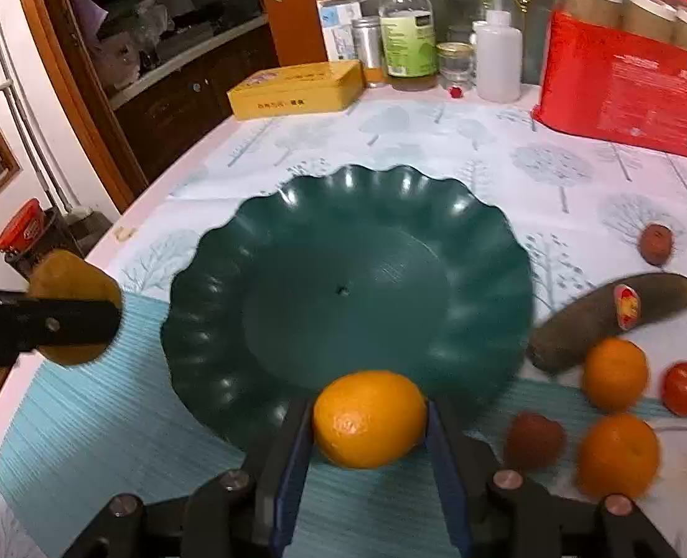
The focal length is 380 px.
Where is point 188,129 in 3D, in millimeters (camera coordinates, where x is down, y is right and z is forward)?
(-595, -612, 1331)

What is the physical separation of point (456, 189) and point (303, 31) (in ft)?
1.667

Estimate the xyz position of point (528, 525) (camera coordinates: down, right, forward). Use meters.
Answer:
(0.047, 0.035, 0.055)

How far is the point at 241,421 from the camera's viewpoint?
18.5cm

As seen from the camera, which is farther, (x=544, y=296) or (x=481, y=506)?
(x=544, y=296)

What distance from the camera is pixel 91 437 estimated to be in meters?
0.213

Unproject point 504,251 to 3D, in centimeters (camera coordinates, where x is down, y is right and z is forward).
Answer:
(-1.9, 10.4, 23.0)

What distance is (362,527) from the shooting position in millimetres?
155

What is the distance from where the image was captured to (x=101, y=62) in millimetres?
925

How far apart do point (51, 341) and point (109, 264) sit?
0.881 feet

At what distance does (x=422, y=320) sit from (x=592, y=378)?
0.106m

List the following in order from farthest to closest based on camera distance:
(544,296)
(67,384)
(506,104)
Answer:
(506,104)
(67,384)
(544,296)

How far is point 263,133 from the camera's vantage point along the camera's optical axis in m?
0.477

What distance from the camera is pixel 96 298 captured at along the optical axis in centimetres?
14.1

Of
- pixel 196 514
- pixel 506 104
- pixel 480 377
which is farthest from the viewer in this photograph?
pixel 506 104

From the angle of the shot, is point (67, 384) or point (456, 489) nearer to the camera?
point (456, 489)

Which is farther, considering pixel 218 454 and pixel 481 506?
pixel 218 454

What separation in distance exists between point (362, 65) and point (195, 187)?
30.7 cm

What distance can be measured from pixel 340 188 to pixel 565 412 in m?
0.238

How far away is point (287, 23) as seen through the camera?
0.576 meters

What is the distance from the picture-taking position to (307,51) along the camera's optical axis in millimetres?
606

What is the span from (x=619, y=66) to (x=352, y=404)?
41.5 centimetres

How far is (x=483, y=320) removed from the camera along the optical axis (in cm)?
20.9
